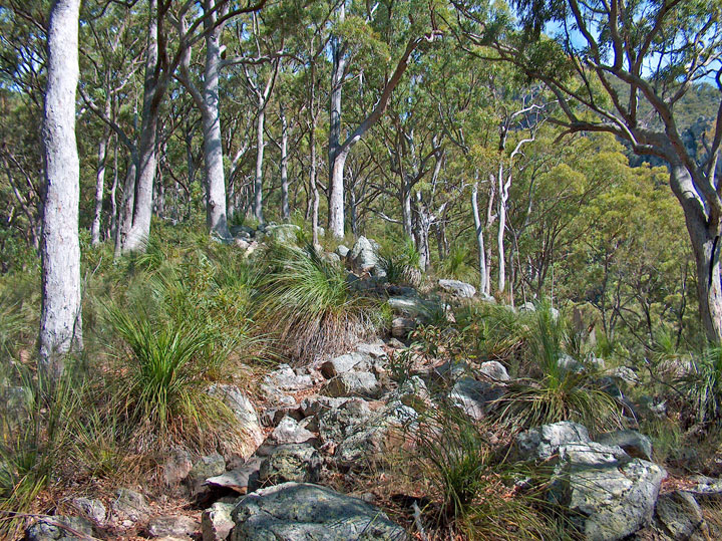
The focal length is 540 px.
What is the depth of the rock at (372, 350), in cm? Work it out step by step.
Opposite edges: (355, 350), (384, 348)
True span: about 34.1 cm
Span in pixels = sqrt((384 - 355)^2 + (350 - 348)^2) = 29 px
Distance = focal length * true span / span in pixels = 540 * 34.1 / 29 = 635.0 cm
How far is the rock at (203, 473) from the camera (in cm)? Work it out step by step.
Opposite edges: (187, 484), (223, 456)
True span: about 34.1 cm
Span in pixels = sqrt((223 - 187)^2 + (484 - 456)^2) = 46 px
Distance = focal length * true span / span in pixels = 540 * 34.1 / 46 = 400.3 cm
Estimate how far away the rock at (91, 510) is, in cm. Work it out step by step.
Opposite edges: (73, 499), (105, 519)
True span: about 24.5 cm
Span in pixels = sqrt((105 - 73)^2 + (519 - 499)^2) = 38 px
Distance = focal length * true span / span in pixels = 540 * 24.5 / 38 = 348.2 cm
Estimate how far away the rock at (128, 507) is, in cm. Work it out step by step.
Opposite edges: (111, 508), (149, 508)
True span: about 25.4 cm
Span in pixels = 149 - 111 = 38 px
Distance = focal length * true span / span in pixels = 540 * 25.4 / 38 = 360.9 cm
